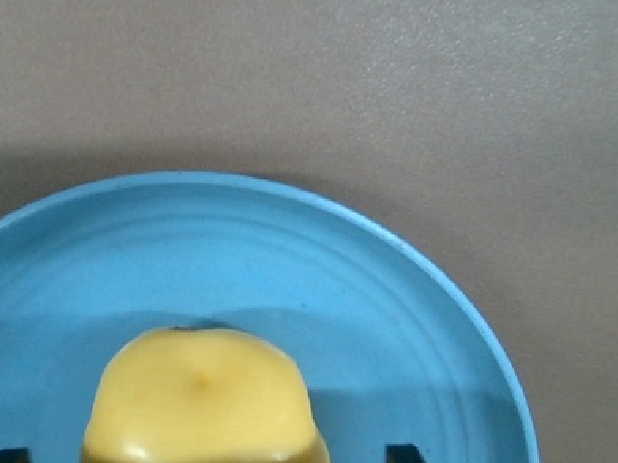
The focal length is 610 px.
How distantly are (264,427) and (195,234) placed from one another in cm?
5.5

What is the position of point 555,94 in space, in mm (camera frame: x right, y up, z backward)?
(68, 38, -177)

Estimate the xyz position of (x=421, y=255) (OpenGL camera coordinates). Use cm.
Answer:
(3.0, -0.6, -16.7)

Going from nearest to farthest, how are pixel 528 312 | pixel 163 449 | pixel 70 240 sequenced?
pixel 163 449, pixel 70 240, pixel 528 312

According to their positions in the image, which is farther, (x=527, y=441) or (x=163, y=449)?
(x=527, y=441)

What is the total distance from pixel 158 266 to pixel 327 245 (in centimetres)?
4.7

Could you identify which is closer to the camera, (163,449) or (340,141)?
(163,449)

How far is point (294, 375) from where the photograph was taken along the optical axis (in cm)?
16.4

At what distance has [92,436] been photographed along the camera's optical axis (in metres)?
0.15

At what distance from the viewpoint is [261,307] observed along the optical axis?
173 millimetres

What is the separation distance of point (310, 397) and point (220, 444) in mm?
42

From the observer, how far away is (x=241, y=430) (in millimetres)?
146

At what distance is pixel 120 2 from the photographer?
0.16 meters

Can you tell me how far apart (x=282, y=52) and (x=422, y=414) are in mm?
110

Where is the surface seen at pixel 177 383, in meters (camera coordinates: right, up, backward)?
(-0.033, -0.038, -0.149)

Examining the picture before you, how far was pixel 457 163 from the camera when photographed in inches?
7.01

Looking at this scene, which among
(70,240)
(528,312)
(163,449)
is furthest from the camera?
(528,312)

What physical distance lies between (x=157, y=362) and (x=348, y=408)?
0.06 meters

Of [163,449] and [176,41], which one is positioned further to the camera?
[176,41]

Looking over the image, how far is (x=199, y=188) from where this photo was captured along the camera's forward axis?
0.524ft

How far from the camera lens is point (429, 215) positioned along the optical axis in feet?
0.59

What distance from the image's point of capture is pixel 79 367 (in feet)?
0.57

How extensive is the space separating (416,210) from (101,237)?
89mm
